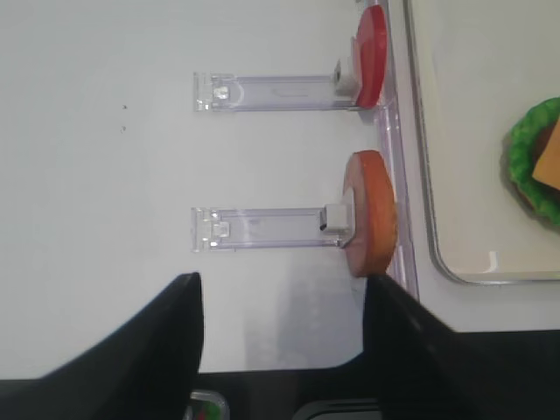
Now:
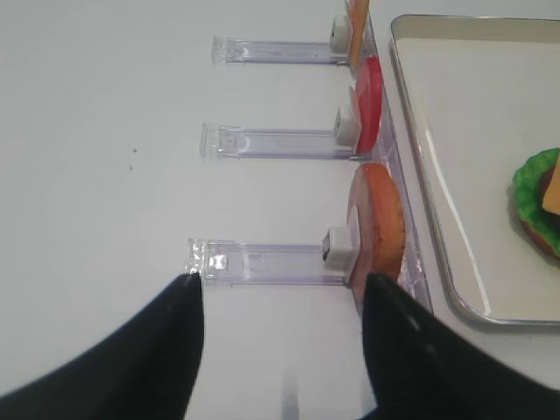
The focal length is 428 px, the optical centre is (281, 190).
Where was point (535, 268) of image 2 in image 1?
[516, 223]
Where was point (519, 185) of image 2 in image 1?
[515, 141]
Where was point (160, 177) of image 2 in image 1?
[155, 137]
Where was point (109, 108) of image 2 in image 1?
[89, 52]
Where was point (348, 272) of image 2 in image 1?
[344, 240]
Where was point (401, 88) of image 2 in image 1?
[406, 18]
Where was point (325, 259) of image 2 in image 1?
[322, 229]
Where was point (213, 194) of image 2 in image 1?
[211, 156]
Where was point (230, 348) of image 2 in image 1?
[238, 309]
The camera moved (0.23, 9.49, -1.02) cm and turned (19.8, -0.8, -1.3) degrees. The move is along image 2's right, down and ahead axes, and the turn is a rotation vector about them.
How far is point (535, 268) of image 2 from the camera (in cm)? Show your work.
In image 1: (516, 223)
Lens distortion: small
Without the rotation = (516, 223) rotated by (-19.8, 0.8, 1.3) degrees = (544, 390)
Disparity in y = 390 − 268 = 122 px
Pixels from centre = 390 − 190 = 200 px
Depth = (focal length × move down − pixels from centre × move ahead) / disparity = (428 × 9.49 − 200 × (-1.02)) / 122 = (4061.72 − (-204)) / 122 = 4265.72 / 122 = 35.0 cm
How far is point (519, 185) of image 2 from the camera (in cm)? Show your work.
In image 1: (515, 141)
Lens distortion: small
Without the rotation = (515, 141) rotated by (-19.8, 0.8, 1.3) degrees = (528, 297)
Disparity in y = 297 − 185 = 112 px
Pixels from centre = 297 − 190 = 107 px
Depth = (focal length × move down − pixels from centre × move ahead) / disparity = (428 × 9.49 − 107 × (-1.02)) / 112 = (4061.72 − (-109.14)) / 112 = 4170.86 / 112 = 37.2 cm
